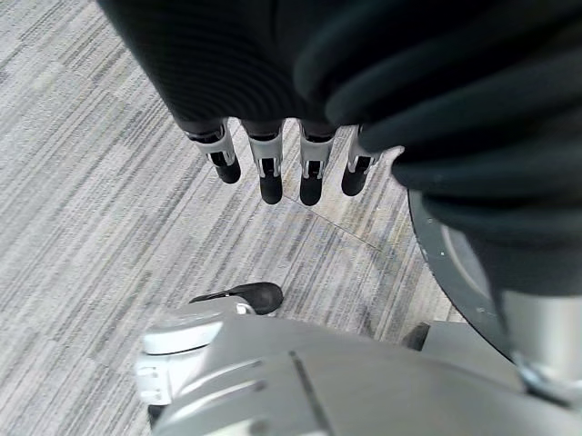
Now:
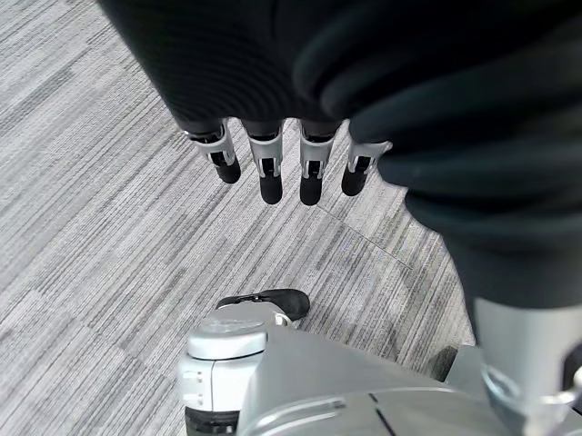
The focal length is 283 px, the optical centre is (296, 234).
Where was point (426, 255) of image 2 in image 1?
[395, 236]
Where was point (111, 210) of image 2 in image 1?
[64, 217]
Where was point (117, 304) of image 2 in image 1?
[82, 315]
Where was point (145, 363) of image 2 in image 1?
[118, 371]
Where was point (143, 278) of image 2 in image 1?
[106, 285]
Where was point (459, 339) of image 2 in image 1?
[431, 315]
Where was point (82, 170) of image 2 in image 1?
[28, 177]
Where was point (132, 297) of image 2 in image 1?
[96, 306]
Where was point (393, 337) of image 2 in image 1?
[367, 319]
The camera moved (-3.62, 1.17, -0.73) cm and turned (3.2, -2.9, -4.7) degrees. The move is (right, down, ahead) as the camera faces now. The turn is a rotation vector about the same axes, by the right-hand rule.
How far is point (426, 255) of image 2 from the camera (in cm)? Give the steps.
In image 1: (395, 236)
Lens distortion: small
Corrected for the turn = (395, 236) rotated by (-3.2, 2.9, 4.7) degrees = (411, 261)
Parallax in x = 411 − 426 = -15 px
Pixels from centre = 411 − 296 = 115 px
Depth = (focal length × move right − pixels from centre × move ahead) ÷ parallax = (283 × (-3.62) − 115 × (-0.73)) ÷ (-15) = (-1024.46 − (-83.95)) ÷ (-15) = -940.51 ÷ (-15) = 62.7 cm
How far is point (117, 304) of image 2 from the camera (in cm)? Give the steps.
In image 1: (82, 315)
Lens distortion: small
Corrected for the turn = (82, 315) rotated by (-3.2, 2.9, 4.7) degrees = (94, 312)
Parallax in x = 94 − 117 = -23 px
Pixels from centre = 94 − 296 = -202 px
Depth = (focal length × move right − pixels from centre × move ahead) ÷ parallax = (283 × (-3.62) − (-202) × (-0.73)) ÷ (-23) = (-1024.46 − 147.46) ÷ (-23) = -1171.92 ÷ (-23) = 51.0 cm
